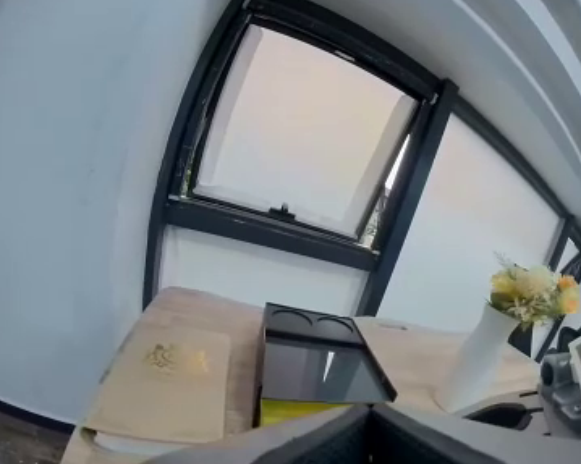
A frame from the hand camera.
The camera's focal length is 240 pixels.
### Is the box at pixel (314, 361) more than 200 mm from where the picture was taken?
Yes

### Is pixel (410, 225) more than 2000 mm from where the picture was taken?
No

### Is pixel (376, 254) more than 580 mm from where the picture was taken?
Yes

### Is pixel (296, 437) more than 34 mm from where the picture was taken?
Yes

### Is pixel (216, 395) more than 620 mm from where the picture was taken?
No

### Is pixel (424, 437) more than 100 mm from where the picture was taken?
No

